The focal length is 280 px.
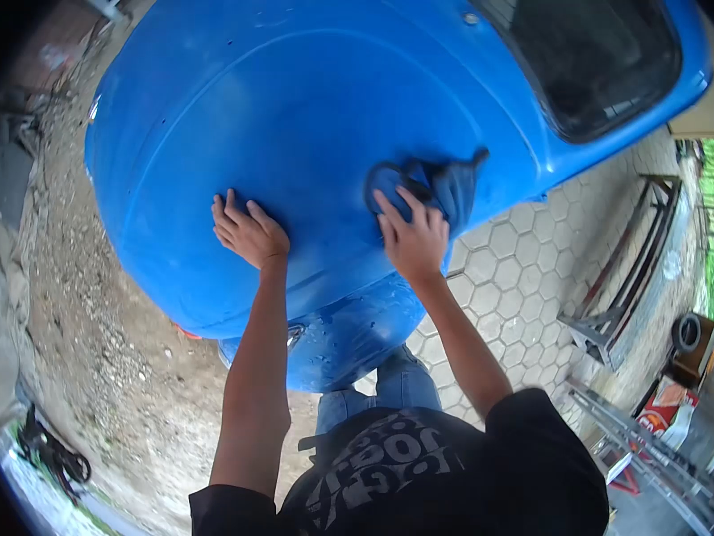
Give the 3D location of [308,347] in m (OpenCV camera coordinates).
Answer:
(-0.123, 0.199, 0.664)

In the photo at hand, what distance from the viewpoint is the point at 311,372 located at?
69.8 centimetres

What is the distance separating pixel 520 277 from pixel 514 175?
1270 mm

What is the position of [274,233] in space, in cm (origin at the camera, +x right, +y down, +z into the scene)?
(-12.8, -5.4, 40.7)

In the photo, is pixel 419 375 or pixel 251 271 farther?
pixel 419 375

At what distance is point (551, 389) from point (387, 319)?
2.08 m

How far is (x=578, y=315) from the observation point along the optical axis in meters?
1.55

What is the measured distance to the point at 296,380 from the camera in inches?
28.23

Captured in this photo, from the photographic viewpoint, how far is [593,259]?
5.002 feet

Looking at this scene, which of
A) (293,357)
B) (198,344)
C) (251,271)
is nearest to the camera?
(251,271)

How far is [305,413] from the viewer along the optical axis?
4.787ft

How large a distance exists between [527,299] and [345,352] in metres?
1.39

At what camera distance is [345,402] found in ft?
2.11

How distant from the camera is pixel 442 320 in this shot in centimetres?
41.4

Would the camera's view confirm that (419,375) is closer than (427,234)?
No

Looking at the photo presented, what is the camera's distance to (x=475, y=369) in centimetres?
36.7

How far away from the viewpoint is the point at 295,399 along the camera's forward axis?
1.52 metres

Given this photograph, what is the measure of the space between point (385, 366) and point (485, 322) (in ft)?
3.07

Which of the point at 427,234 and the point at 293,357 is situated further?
the point at 293,357

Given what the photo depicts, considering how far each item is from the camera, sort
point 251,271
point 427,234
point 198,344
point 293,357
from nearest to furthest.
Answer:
1. point 427,234
2. point 251,271
3. point 293,357
4. point 198,344

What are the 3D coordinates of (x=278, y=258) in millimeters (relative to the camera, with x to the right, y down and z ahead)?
(-123, -15, 417)

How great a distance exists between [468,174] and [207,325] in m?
0.66

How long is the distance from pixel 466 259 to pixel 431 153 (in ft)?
3.56
